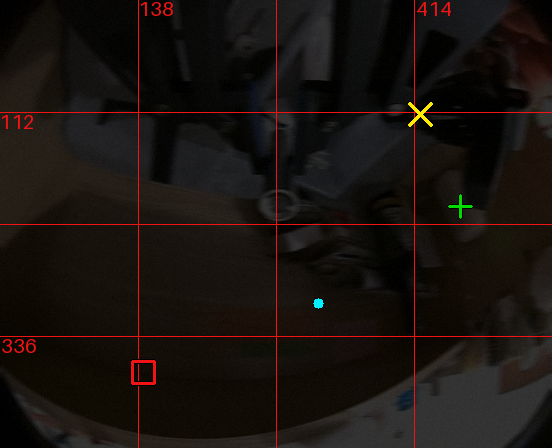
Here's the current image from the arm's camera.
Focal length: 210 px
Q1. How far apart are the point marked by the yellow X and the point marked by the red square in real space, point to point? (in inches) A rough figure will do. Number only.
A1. 19

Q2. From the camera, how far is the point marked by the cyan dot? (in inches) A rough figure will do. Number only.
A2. 16

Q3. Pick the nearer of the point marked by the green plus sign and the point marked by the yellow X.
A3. point marked by the yellow X

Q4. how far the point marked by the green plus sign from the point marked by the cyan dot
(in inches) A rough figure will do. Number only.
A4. 14

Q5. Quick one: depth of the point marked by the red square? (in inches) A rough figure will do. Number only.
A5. 8

